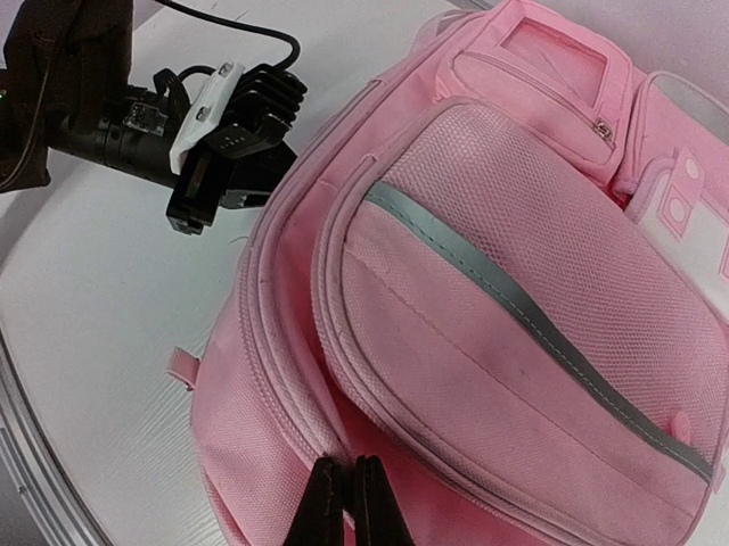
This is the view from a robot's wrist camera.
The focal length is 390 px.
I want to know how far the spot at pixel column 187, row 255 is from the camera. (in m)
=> 0.355 m
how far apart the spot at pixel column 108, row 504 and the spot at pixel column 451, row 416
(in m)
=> 0.401 m
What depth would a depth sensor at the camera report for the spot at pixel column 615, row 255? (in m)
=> 0.169 m
